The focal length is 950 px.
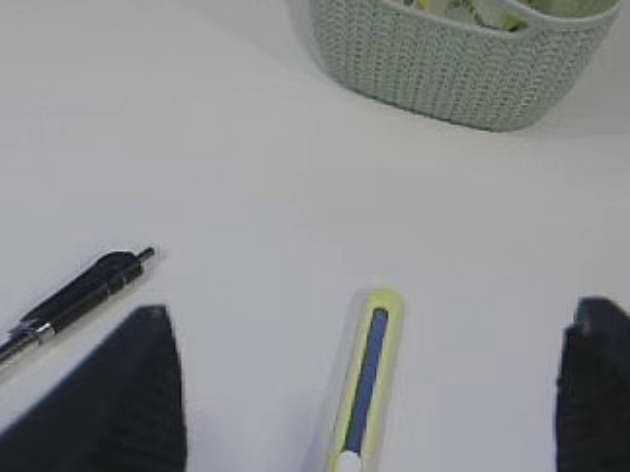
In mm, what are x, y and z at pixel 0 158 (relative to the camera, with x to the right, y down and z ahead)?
(-140, -35, 439)

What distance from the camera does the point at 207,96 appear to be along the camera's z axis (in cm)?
47.2

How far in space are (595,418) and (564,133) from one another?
39.3cm

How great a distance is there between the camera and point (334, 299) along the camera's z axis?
411 mm

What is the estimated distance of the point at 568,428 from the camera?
0.384 feet

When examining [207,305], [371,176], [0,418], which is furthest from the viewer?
[371,176]

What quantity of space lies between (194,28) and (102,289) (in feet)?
0.550

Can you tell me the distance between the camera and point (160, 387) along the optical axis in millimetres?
109

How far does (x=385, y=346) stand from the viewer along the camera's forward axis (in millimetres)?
394

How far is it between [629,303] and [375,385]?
0.412ft

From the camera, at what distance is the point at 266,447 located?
0.373 meters

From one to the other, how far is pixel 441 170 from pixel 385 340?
3.99 inches

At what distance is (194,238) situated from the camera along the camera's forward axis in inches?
16.65

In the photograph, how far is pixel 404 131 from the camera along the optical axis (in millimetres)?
470

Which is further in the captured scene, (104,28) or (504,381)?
(104,28)

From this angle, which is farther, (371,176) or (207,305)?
(371,176)

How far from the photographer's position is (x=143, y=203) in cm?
43.1

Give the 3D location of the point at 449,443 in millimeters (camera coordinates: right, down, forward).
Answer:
(52, 80, 379)

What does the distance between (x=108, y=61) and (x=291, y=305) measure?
165 mm

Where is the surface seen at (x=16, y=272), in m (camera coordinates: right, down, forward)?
(-0.122, 0.014, 0.406)

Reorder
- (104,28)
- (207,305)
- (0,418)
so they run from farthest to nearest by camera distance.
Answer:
(104,28) → (207,305) → (0,418)

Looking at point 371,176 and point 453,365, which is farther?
point 371,176

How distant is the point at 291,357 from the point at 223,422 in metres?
0.037
